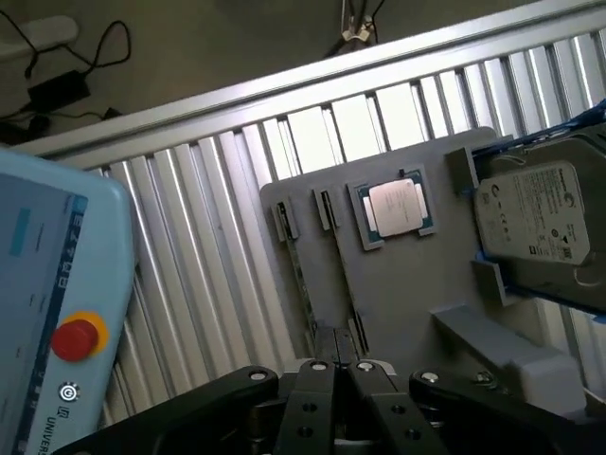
The distance from the camera to point (132, 59) minus the distance to point (204, 340) comes out to 0.814 m.
From where the picture was taken, point (311, 227) is about 0.318 m away.
The distance between the lens and point (191, 34) is 1.137 m.
Measured from the camera, point (484, 37) is 0.325 m away.
The straight-line distance between point (400, 192) and point (191, 34) is 1.097 m.
Point (400, 192) has a depth from the camera of 0.302 m.
